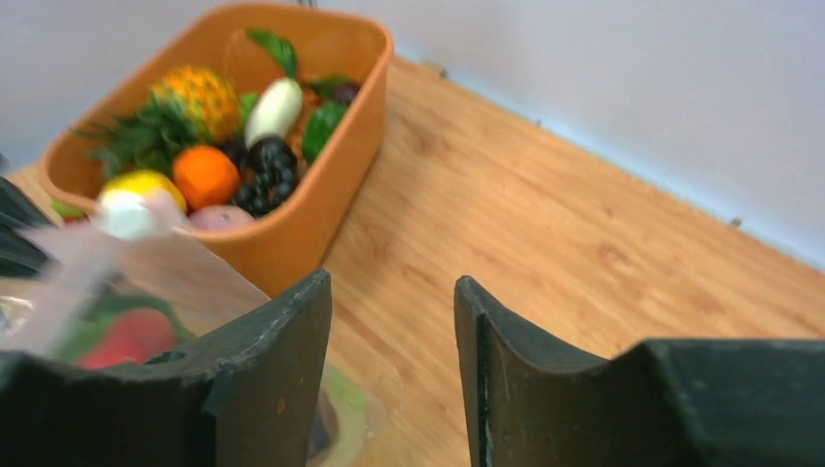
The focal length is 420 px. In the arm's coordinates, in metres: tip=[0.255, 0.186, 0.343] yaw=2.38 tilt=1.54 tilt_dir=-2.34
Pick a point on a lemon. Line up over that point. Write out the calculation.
Lemon: pixel (141, 180)
Spot straight below the gripper: (398, 455)
Error right in the picture ≈ -0.263 m
Error up in the picture ≈ 0.222 m
Picture right, in the arm's axes = (cos(yaw), sin(yaw)) = (cos(2.38), sin(2.38)) = (-0.724, 0.690)
Picture up, in the arm's axes = (-sin(yaw), cos(yaw)) = (-0.690, -0.724)
Move = error right * picture right + error up * picture up = -0.263 * (-0.724, 0.690) + 0.222 * (-0.690, -0.724) = (0.037, -0.342) m
Target = tip + move = (0.255, 0.186) + (0.037, -0.342) = (0.292, -0.156) m
Distance to move = sqrt(0.037^2 + (-0.342)^2) = 0.344 m
Lined up already (within 0.02 m)? 0.344 >= 0.02, so no
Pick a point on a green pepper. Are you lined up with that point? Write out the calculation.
Green pepper: pixel (328, 116)
Spot straight below the gripper: (398, 455)
Error right in the picture ≈ -0.095 m
Error up in the picture ≈ 0.367 m
Picture right, in the arm's axes = (cos(yaw), sin(yaw)) = (cos(2.38), sin(2.38)) = (-0.724, 0.690)
Picture up, in the arm's axes = (-sin(yaw), cos(yaw)) = (-0.690, -0.724)
Move = error right * picture right + error up * picture up = -0.095 * (-0.724, 0.690) + 0.367 * (-0.690, -0.724) = (-0.184, -0.331) m
Target = tip + move = (0.255, 0.186) + (-0.184, -0.331) = (0.071, -0.145) m
Distance to move = sqrt((-0.184)^2 + (-0.331)^2) = 0.379 m
Lined up (within 0.02 m)? 0.379 >= 0.02, so no
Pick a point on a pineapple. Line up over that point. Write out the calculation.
Pineapple: pixel (187, 117)
Spot straight below the gripper: (398, 455)
Error right in the picture ≈ -0.236 m
Error up in the picture ≈ 0.303 m
Picture right, in the arm's axes = (cos(yaw), sin(yaw)) = (cos(2.38), sin(2.38)) = (-0.724, 0.690)
Picture up, in the arm's axes = (-sin(yaw), cos(yaw)) = (-0.690, -0.724)
Move = error right * picture right + error up * picture up = -0.236 * (-0.724, 0.690) + 0.303 * (-0.690, -0.724) = (-0.038, -0.382) m
Target = tip + move = (0.255, 0.186) + (-0.038, -0.382) = (0.217, -0.196) m
Distance to move = sqrt((-0.038)^2 + (-0.382)^2) = 0.384 m
Lined up already (within 0.02 m)? 0.384 >= 0.02, so no
